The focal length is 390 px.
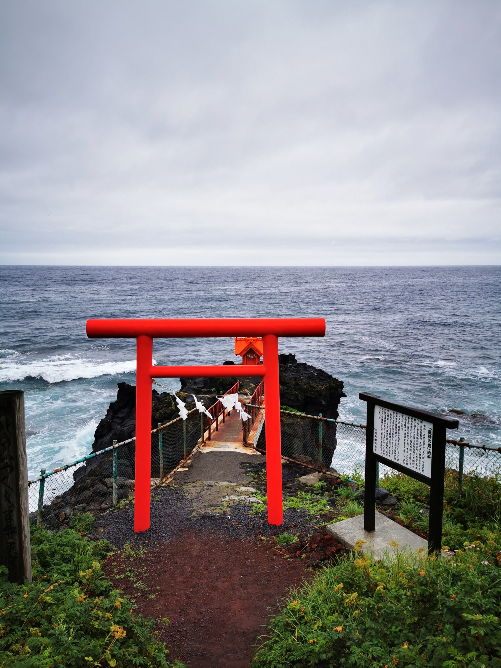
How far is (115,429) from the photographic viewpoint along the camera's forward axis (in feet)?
59.4

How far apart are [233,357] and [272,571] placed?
105ft

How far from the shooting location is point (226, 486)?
8.77 metres

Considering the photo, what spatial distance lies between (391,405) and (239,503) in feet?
12.5

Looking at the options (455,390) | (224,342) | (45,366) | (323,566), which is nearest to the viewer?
(323,566)

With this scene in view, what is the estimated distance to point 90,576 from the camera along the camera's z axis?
465 cm

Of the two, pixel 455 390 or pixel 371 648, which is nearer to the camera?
pixel 371 648

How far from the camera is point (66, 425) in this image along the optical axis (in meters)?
20.8

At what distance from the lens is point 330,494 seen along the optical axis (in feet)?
25.9

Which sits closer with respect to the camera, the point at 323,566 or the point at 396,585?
the point at 396,585

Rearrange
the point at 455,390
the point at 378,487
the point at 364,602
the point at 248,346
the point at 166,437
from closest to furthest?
1. the point at 364,602
2. the point at 378,487
3. the point at 166,437
4. the point at 248,346
5. the point at 455,390

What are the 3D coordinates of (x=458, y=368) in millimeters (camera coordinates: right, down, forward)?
(16703, 2781, 31562)

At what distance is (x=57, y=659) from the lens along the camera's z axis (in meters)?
2.89

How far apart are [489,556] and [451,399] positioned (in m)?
23.1

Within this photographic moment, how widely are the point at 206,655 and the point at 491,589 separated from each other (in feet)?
9.43

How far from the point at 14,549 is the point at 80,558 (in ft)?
3.98

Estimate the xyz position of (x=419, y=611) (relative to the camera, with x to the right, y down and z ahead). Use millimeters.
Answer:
(1351, 2214, 3139)

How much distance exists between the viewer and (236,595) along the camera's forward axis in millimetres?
4938

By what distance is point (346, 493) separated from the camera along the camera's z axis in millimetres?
7594

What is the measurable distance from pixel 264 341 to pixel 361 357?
104 ft

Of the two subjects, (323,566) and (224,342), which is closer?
(323,566)

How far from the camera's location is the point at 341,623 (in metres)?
3.35

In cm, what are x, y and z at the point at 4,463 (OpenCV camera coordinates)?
(-251, 132, 400)
